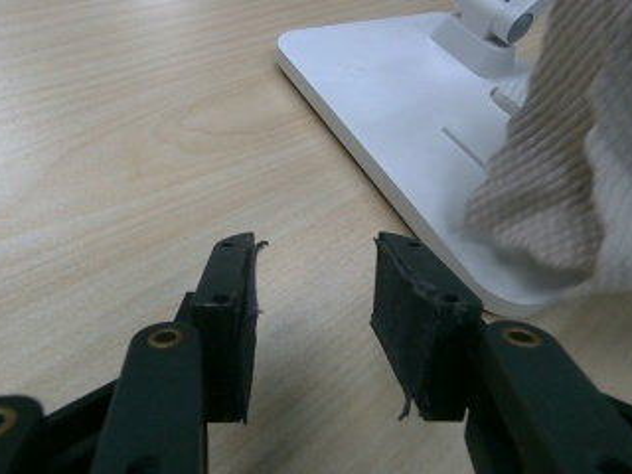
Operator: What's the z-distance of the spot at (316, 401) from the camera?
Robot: 11.4cm
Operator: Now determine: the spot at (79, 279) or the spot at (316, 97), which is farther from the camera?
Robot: the spot at (316, 97)
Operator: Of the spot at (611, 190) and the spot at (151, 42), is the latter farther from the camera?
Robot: yes
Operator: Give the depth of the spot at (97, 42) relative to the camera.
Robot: 20.0cm
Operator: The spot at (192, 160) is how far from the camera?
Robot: 16.1cm
